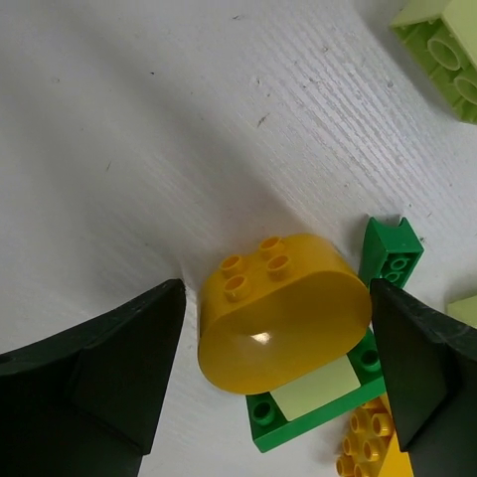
### Quick check: width of the yellow-orange lego at 284,308? Round it.
6 centimetres

### what is distance of the yellow-orange lego at 284,308 to the camera
Round it.
13 centimetres

